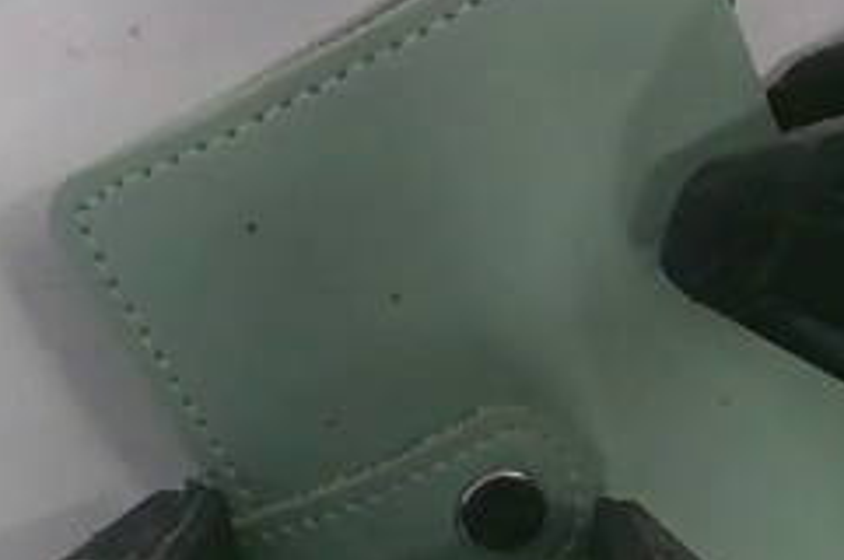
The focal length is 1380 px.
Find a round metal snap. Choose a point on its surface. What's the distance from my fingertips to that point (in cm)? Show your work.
Where the fingertips would meet: at (376, 500), depth ≈ 15.0 cm
Round metal snap: at (506, 509), depth ≈ 15.1 cm
Ahead = object depth - fingertip depth = 15.1 - 15.0 = 0.1 cm
Right of the fingertips ≈ 1.4 cm
Down from the fingertips ≈ 0.1 cm
Distance = √(ahead² + right² + down²) = √(0.1² + 1.4² + 0.1²) = 1.4 cm
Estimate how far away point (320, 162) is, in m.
0.142
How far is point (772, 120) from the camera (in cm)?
14.9
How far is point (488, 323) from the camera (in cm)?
14.8
